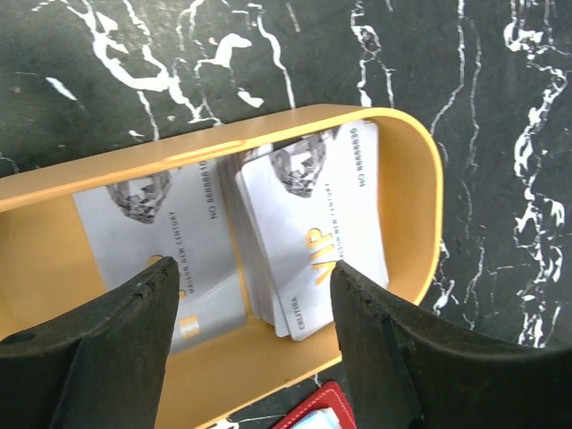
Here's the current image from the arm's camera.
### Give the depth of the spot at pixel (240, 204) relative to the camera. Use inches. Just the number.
5.8

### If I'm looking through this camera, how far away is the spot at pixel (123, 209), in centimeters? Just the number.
14.0

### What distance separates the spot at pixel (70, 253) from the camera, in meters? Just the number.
0.137

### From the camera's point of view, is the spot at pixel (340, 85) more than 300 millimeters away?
Nope

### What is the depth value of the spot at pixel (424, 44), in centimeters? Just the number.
19.0

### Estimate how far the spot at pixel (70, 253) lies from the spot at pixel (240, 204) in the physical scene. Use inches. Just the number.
2.6

